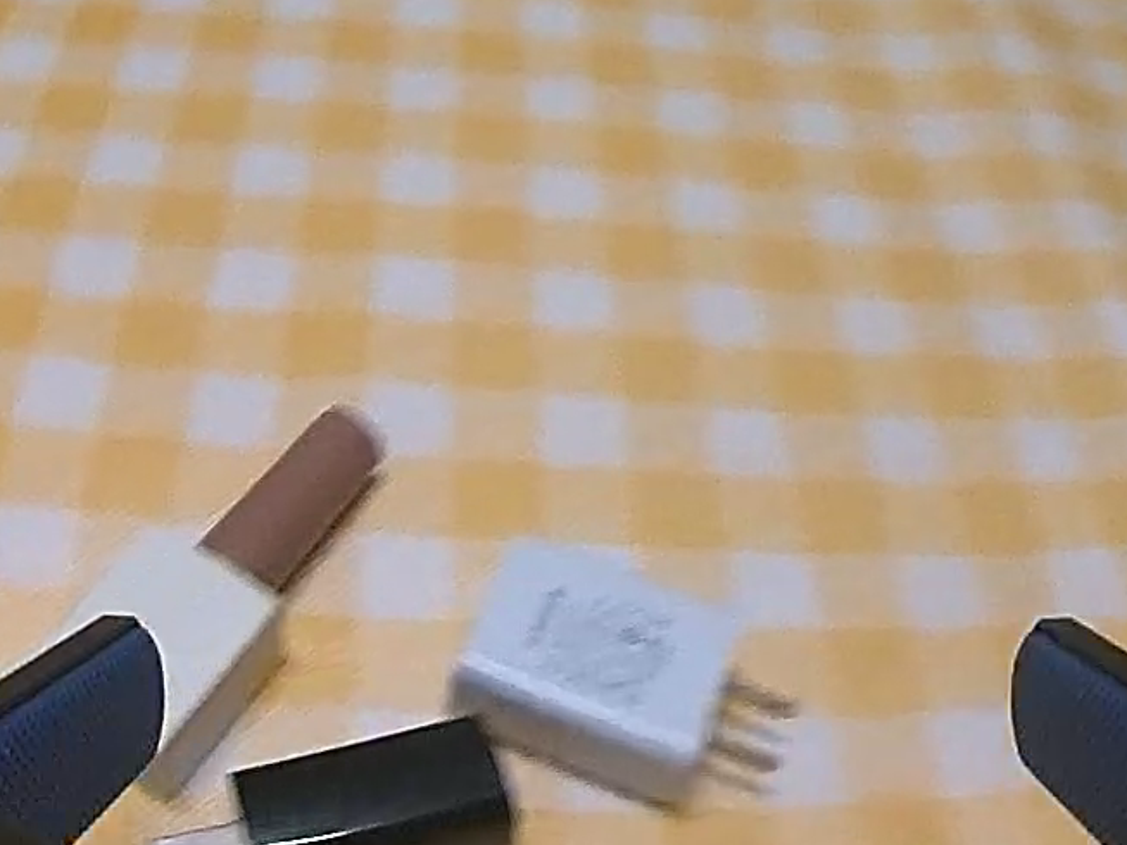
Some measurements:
- Dragging the mouse pointer from the white charger plug to the brown-and-white tube in this image, which way would it move, right or left?
A: right
B: left
- B
- If a pointer moved straight across the picture from right to left, would it pass the brown-and-white tube before the white charger plug?
A: yes
B: no
- B
